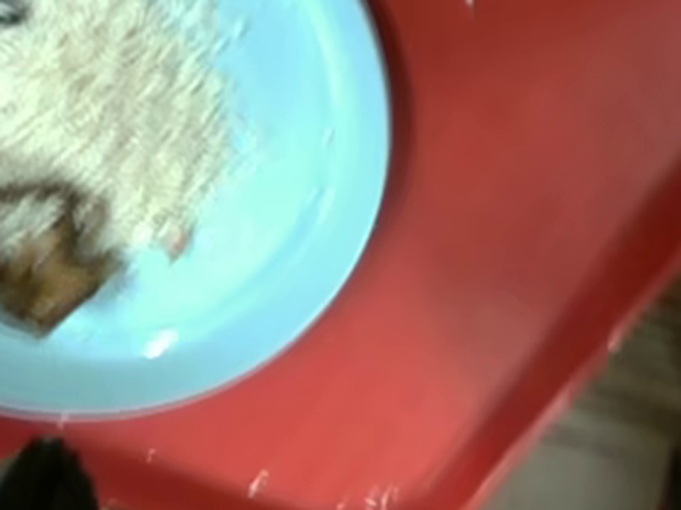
camera-nearest of the spot at pixel 333,35 and the spot at pixel 18,396 = The spot at pixel 333,35.
the spot at pixel 237,201 distance from the spot at pixel 333,35 = 2.4 inches.
depth to the spot at pixel 23,259 = 9.4 inches.
the spot at pixel 140,284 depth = 10.1 inches.
